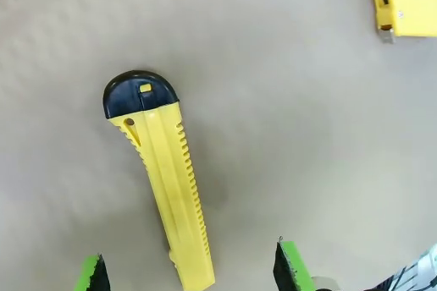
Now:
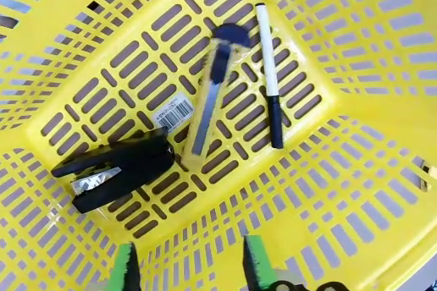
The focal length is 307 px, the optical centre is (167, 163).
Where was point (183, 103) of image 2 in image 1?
out of view
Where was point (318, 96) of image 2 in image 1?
out of view
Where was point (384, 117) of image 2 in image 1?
out of view
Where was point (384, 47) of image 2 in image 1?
out of view
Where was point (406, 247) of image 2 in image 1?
out of view
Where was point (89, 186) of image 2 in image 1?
out of view
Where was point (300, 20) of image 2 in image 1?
out of view
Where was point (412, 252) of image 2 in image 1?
out of view
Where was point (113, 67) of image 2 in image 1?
out of view
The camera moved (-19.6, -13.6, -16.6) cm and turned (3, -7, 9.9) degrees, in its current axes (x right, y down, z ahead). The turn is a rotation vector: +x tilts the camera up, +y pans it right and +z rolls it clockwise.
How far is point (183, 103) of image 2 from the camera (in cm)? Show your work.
Match in image 1: out of view, so can't triangulate
Estimated depth ≈ 28.6 cm
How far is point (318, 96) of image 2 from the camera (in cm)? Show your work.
Match in image 1: out of view, so can't triangulate
Estimated depth ≈ 27.2 cm
